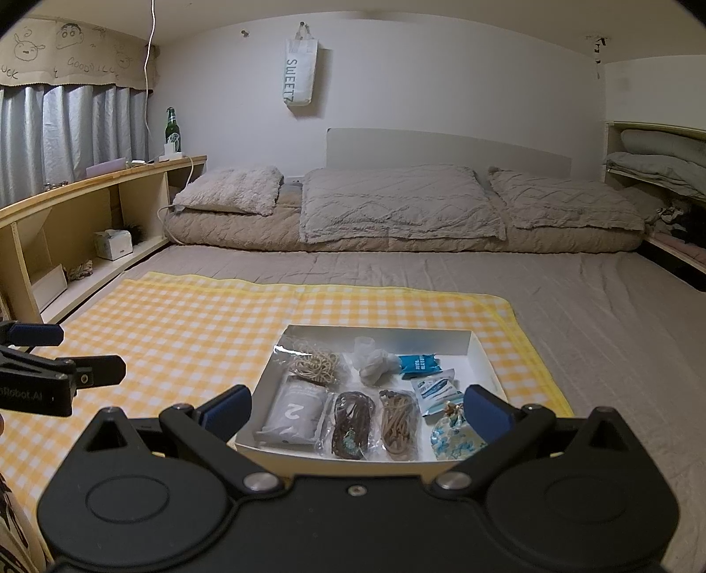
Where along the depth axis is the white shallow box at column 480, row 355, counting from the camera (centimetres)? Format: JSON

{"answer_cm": 49.2}

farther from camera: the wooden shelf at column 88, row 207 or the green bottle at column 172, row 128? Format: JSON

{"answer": "green bottle"}

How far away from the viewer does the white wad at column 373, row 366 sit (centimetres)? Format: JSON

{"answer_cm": 48.0}

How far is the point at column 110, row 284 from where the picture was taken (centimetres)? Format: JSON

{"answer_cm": 74.2}

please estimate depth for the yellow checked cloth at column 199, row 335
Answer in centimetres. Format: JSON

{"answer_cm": 60.4}

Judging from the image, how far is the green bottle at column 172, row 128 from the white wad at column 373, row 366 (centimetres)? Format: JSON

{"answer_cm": 142.0}

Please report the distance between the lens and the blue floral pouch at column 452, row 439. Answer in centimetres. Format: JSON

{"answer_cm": 34.3}

